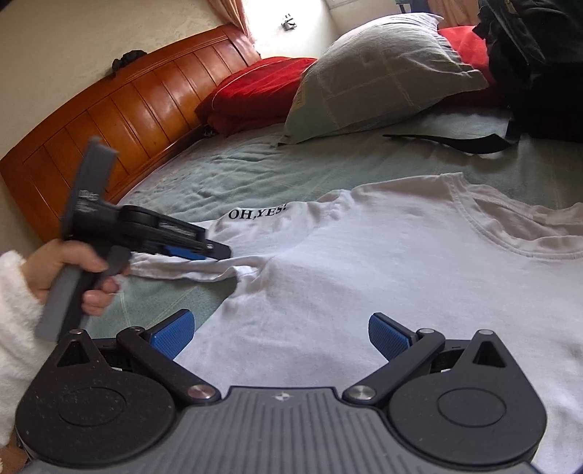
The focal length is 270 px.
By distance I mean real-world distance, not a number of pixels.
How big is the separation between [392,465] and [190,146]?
52.67 inches

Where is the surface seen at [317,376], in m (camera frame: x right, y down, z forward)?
(0.023, 0.081, 0.161)

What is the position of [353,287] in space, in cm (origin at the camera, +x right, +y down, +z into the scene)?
(5.5, 2.8, 20.3)

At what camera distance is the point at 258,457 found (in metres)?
0.038

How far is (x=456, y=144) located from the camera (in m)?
0.288

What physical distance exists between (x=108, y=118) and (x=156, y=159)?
0.319 metres

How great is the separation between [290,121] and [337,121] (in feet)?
0.420

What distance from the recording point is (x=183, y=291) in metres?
0.302

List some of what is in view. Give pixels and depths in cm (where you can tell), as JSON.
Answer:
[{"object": "white shirt", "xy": [364, 274], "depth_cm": 20.8}, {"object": "wooden headboard", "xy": [120, 113], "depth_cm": 94.9}, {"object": "bed", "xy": [255, 168], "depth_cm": 52.3}, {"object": "bag", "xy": [539, 66]}]

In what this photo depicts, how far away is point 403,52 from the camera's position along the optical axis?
1.174 feet

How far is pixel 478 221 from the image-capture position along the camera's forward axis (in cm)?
19.6

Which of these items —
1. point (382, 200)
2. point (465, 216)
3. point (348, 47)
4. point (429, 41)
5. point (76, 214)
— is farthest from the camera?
point (348, 47)

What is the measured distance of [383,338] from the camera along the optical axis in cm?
11.2

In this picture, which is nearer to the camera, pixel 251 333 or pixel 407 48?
pixel 251 333

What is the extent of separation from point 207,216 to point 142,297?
0.175m

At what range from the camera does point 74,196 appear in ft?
0.573

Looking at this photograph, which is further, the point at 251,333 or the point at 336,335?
the point at 251,333

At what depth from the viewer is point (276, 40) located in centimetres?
148.8
